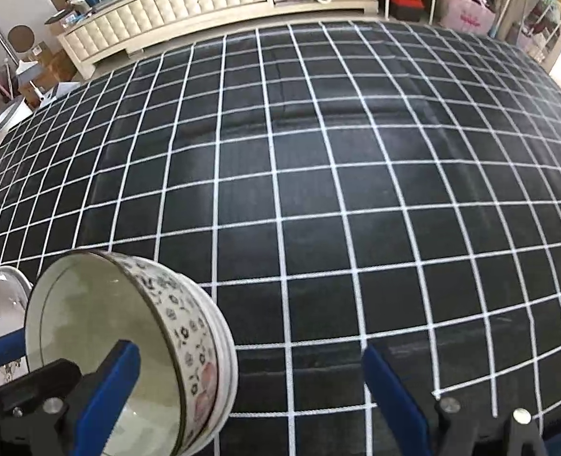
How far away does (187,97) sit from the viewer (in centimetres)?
30.9

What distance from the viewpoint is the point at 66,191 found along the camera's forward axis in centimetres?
26.7

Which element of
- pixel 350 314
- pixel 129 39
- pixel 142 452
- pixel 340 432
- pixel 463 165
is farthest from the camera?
pixel 129 39

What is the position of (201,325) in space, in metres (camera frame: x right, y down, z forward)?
(-0.031, 0.038, 0.107)

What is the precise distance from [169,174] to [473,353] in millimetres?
287

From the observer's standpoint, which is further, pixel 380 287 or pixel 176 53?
pixel 176 53

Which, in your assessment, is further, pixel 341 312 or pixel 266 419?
pixel 341 312

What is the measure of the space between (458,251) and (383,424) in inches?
5.25

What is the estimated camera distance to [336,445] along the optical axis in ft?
0.465

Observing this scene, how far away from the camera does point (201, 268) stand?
0.207 m

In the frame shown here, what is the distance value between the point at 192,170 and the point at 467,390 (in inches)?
11.05

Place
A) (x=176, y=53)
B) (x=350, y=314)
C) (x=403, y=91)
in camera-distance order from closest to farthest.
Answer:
(x=350, y=314), (x=403, y=91), (x=176, y=53)

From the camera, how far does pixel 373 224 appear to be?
0.690 feet

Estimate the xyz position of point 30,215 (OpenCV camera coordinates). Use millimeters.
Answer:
(-299, -26, 261)

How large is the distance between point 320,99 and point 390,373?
0.874ft

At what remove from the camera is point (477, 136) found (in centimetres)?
24.6

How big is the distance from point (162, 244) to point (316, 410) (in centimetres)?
16.7

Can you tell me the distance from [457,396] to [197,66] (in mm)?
445

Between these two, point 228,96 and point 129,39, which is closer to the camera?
point 228,96

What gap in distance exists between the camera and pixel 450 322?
0.559 ft

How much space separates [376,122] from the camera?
0.259 meters

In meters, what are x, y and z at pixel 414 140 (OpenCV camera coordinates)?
(0.125, -0.083, 0.246)

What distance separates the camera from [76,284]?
10.9cm
